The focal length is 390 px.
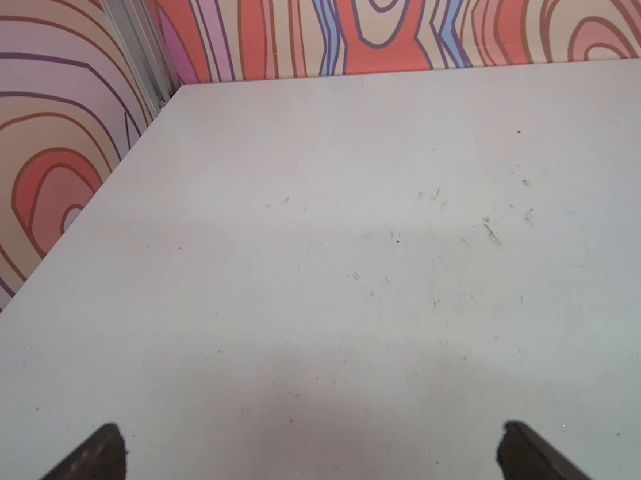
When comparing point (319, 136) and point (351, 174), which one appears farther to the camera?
point (319, 136)

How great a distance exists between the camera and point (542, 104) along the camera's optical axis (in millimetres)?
323

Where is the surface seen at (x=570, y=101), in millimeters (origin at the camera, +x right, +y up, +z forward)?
(205, 107, 321)

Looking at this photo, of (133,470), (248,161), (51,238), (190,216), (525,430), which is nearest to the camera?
(525,430)

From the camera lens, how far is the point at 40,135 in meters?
0.336

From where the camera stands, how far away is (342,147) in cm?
31.8

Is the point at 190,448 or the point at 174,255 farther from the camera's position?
the point at 174,255

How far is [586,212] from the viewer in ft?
0.793

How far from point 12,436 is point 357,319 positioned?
18.3 cm

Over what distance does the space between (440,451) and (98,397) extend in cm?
17.0

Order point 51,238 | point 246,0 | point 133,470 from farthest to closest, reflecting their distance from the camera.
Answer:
point 246,0 > point 51,238 > point 133,470

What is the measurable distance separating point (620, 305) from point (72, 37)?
18.73 inches

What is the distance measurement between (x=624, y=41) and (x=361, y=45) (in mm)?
254

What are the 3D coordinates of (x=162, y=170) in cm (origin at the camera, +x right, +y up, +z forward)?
(-13.7, 5.6, 32.9)

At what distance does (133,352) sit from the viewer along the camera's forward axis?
0.708 feet

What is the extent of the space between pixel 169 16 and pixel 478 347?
449 mm

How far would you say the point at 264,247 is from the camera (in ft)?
0.837

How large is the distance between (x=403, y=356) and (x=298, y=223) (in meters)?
0.112

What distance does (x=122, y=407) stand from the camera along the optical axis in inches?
7.68

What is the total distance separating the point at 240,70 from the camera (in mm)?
461

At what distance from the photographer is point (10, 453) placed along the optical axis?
0.187 meters

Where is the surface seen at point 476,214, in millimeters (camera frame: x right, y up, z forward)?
(100, 16, 251)

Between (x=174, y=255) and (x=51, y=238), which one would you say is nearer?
(x=174, y=255)
